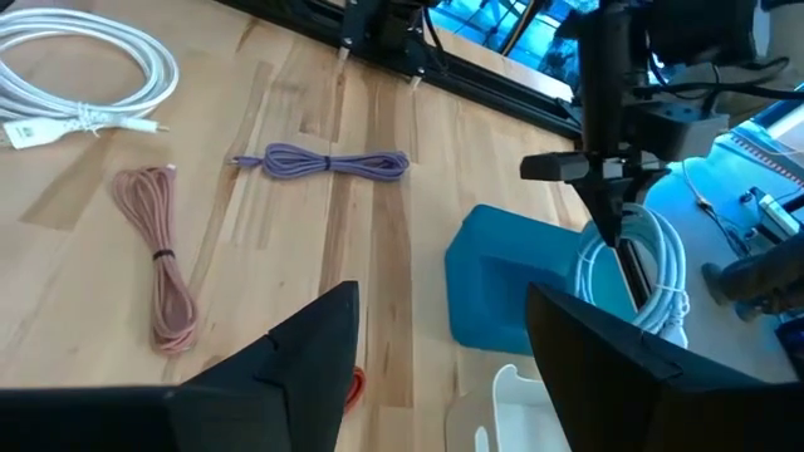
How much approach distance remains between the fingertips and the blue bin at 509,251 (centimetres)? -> 32.2 cm
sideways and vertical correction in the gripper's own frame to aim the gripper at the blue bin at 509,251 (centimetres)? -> right 10.0 cm, down 13.1 cm
